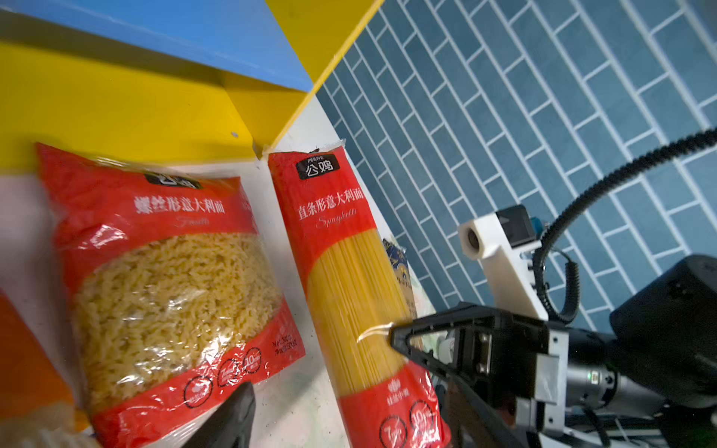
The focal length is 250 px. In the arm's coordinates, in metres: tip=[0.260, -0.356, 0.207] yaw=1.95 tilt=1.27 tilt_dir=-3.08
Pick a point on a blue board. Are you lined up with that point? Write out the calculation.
Blue board: at (227, 34)
Where the gripper would land if lowered vertically: (183, 427)
Offset right in the picture ≈ -0.100 m (as if seen from straight overhead; perspective puts the point's pixel right of the landing spot)
Offset up in the picture ≈ 0.267 m
Picture right, in the arm's axes = (cos(yaw), sin(yaw)) = (cos(1.95), sin(1.95)) = (-0.370, 0.929)
Picture up, in the arm's axes = (-sin(yaw), cos(yaw)) = (-0.929, -0.370)
Move = offset right × picture right + offset up × picture up = -0.100 × (-0.370, 0.929) + 0.267 × (-0.929, -0.370) = (-0.211, -0.192) m
New position = tip + move = (0.260, -0.356) + (-0.211, -0.192) = (0.049, -0.548) m
Length of the move = √((-0.211)² + (-0.192)²) = 0.285 m
Lined up (within 0.02 m)? 0.285 ≥ 0.02, so no
